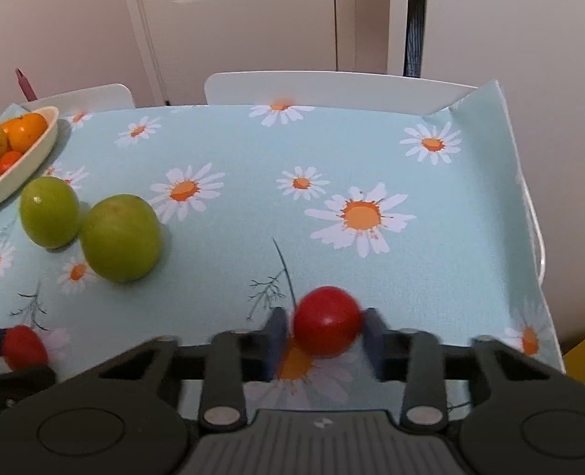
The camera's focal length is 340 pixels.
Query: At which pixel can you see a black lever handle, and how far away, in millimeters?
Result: Not in this picture.
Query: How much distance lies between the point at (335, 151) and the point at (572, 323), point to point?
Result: 745 millimetres.
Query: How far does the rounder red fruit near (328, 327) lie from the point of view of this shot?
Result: 130 millimetres.
